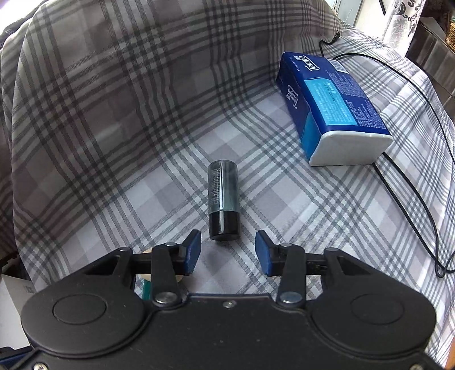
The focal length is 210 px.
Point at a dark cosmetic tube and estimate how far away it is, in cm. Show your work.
Position in the image: (223, 203)
Endpoints: (222, 159), (224, 240)
Size in pixels = √((224 − 222)² + (240 − 159)²) = 81 px
True size ≈ 7.0 cm
Distance from the camera = focal length × true size ÷ size in pixels = 210 × 7.0 ÷ 81 = 18.1 cm
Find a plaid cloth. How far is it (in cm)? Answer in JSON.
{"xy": [113, 113], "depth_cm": 16.3}
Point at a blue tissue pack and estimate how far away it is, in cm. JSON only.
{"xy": [332, 113], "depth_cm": 18.0}
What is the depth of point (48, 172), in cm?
13.6
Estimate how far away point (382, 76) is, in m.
0.305
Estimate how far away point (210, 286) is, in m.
0.162
